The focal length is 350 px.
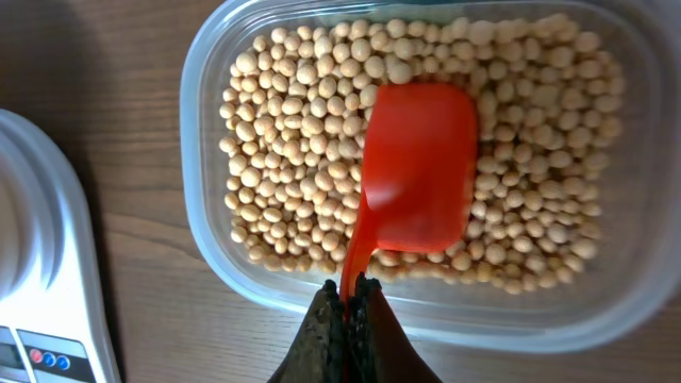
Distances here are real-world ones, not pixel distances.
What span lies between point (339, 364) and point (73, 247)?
0.24m

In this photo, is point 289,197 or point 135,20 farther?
point 135,20

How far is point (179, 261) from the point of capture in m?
0.23

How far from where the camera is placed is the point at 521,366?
0.602 ft

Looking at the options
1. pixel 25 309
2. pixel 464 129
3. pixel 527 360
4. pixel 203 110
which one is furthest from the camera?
pixel 25 309

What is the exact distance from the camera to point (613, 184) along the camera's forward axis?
0.11 meters

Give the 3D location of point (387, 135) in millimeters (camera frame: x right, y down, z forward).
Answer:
(16, -17, 110)

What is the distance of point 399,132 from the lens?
4.33 inches

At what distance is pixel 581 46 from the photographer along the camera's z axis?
0.11 m

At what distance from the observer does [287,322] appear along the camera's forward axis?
0.715ft

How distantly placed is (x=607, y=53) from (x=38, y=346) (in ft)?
1.25

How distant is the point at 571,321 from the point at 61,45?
0.32m

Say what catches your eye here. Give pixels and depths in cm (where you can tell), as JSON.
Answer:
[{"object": "clear tub", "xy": [202, 127]}, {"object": "red scoop", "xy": [418, 160], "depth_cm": 10.8}, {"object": "beans", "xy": [287, 138], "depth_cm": 13.2}]

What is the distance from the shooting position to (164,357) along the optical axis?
0.25 metres

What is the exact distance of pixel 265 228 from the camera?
13.9 cm

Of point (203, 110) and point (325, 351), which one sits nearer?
point (325, 351)

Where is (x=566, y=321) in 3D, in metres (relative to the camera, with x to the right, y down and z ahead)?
(0.076, 0.044, 0.113)

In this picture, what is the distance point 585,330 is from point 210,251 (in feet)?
0.44
